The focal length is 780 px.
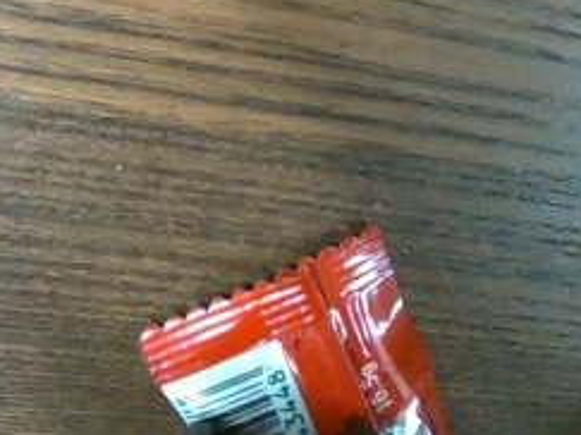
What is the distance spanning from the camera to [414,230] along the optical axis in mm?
102

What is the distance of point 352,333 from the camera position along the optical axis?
9.9 centimetres

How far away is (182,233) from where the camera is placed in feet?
0.32

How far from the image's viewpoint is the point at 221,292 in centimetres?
9.9

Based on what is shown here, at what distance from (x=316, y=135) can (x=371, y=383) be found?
0.03 metres

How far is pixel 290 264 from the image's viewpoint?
0.328ft

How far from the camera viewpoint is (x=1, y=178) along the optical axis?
0.293 feet

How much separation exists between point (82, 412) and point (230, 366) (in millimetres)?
21

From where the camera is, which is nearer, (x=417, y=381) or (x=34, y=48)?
(x=34, y=48)

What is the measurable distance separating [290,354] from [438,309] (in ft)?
0.07

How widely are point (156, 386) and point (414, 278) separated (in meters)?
0.04

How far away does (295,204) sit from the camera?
9.8cm

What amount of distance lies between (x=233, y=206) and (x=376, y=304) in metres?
0.02

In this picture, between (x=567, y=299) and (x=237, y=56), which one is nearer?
(x=237, y=56)

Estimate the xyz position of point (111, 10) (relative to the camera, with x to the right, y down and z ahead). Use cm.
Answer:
(-2.0, -2.3, 8.6)

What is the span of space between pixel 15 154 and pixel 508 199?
0.06 meters

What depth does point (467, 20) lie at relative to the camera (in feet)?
0.31

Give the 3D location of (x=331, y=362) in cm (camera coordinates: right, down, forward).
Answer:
(0.5, 1.8, 9.8)

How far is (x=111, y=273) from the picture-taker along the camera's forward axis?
0.10m

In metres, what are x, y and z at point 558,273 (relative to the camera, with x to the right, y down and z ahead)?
(0.037, 0.008, 0.109)
